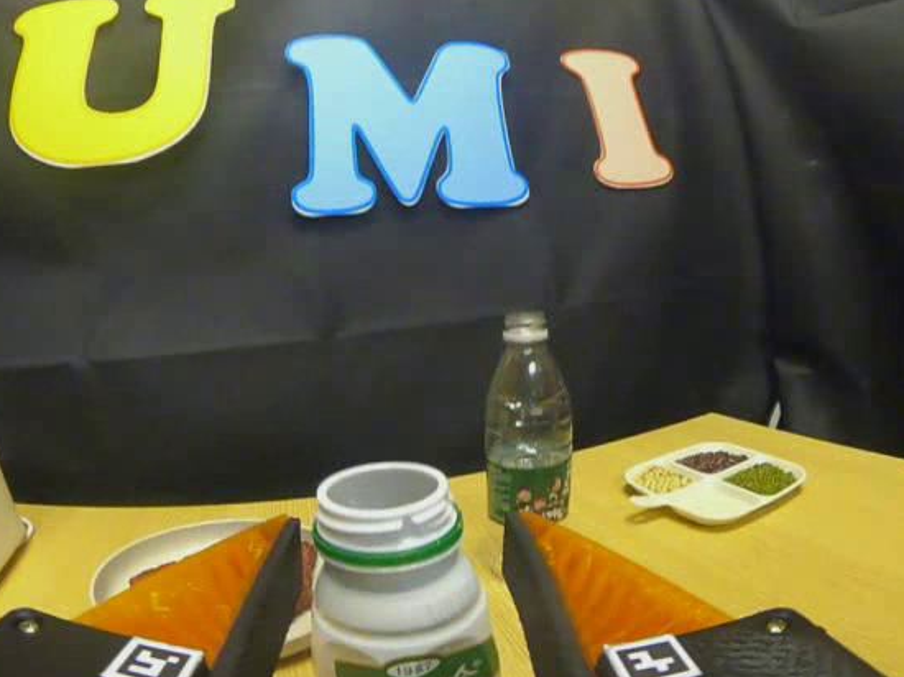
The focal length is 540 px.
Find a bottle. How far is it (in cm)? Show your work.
Pixel: (525, 398)
Opposite edges: (485, 417), (571, 417)
Size in pixels = 571 - 485 = 86 px
Actual size ≈ 4.9 cm
Distance from the camera = focal length · actual size / size in pixels = 540 · 4.9 / 86 = 30.8 cm
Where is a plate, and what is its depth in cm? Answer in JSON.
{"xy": [181, 541], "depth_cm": 31.6}
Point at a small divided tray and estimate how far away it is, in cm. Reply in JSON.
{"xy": [679, 480], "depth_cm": 39.0}
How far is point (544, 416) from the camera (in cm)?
28.9
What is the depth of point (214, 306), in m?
0.578
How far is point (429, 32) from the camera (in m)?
0.702
